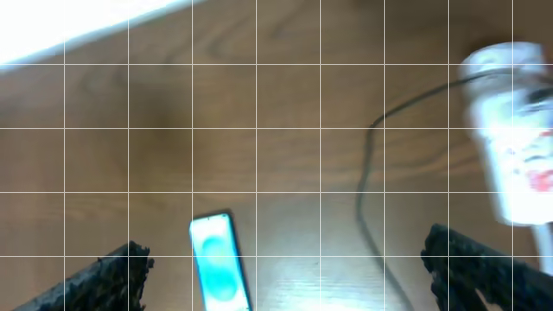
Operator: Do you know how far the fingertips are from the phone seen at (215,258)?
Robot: Close to 377 mm.
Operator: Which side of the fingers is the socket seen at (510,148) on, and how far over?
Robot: For the socket seen at (510,148): 268 mm right.
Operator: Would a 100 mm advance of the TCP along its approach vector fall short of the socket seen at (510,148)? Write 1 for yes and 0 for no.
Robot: 1
